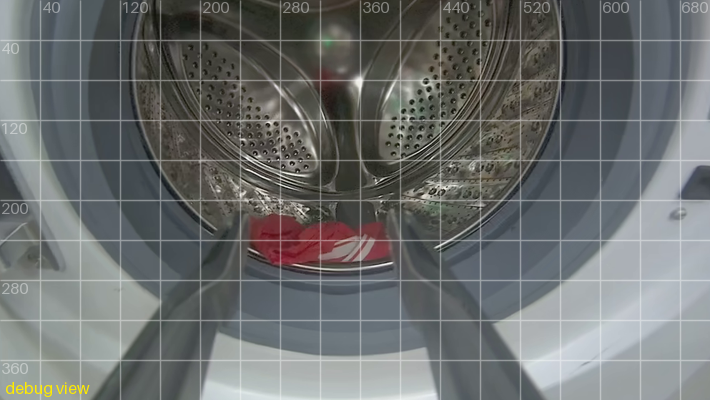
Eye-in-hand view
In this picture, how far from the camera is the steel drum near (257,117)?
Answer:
0.580 m
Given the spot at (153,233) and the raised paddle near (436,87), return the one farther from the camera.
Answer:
the raised paddle near (436,87)
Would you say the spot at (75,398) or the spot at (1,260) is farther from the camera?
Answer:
the spot at (75,398)
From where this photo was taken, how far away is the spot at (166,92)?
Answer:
0.518 m
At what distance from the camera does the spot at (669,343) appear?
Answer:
0.274 m
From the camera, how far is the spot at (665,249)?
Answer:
0.243 m
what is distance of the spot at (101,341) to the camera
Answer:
0.258 m
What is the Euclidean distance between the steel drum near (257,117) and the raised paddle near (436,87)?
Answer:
0.297 m
